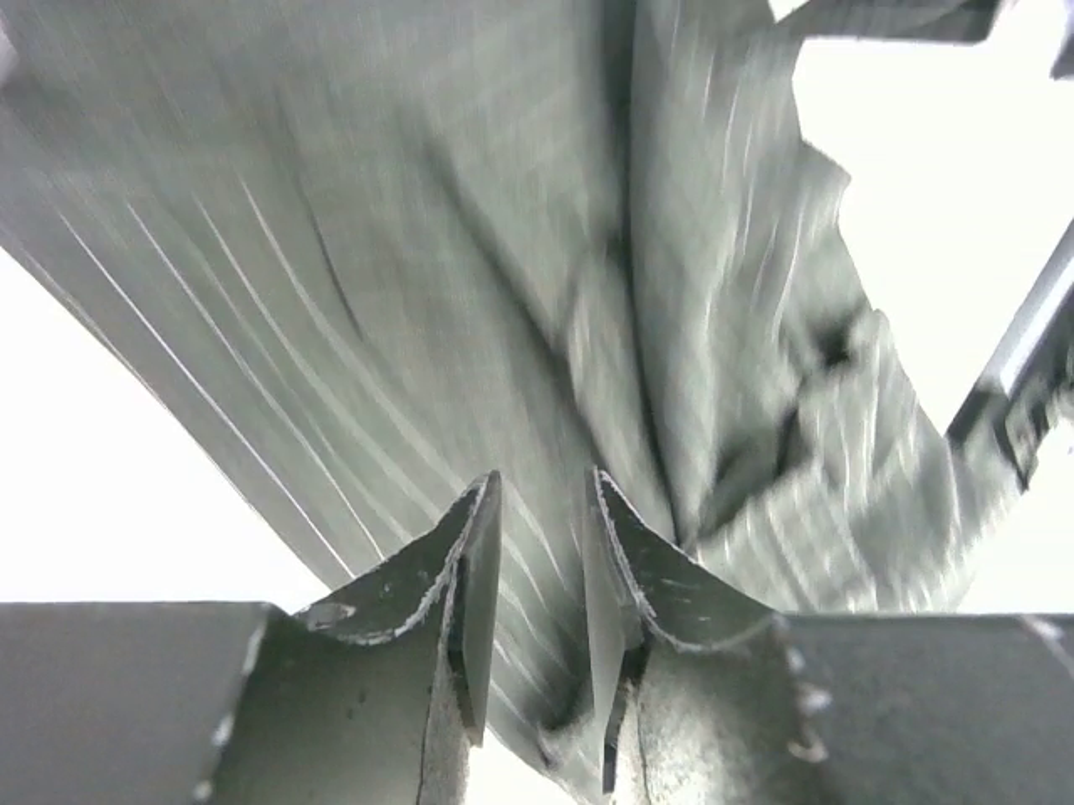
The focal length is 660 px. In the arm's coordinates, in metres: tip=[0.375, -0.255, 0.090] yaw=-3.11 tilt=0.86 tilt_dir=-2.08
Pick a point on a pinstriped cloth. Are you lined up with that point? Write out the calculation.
Pinstriped cloth: pixel (411, 247)
Going straight down, the gripper lands at: (418, 428)
Gap right in the image ≈ 0.000 m
Gap up in the image ≈ 0.058 m
Image right, in the arm's axes = (cos(yaw), sin(yaw)) = (cos(-3.11), sin(-3.11)) = (-1.000, -0.032)
Image up, in the arm's axes = (-sin(yaw), cos(yaw)) = (0.032, -1.000)
Move = gap right × image right + gap up × image up = 0.000 × (-1.000, -0.032) + 0.058 × (0.032, -1.000) = (0.002, -0.058) m
Target = tip + move = (0.375, -0.255) + (0.002, -0.058) = (0.377, -0.313) m
Distance to move = √(0.002² + (-0.058)²) = 0.058 m
Lined up (within 0.02 m)? 0.058 ≥ 0.02, so no
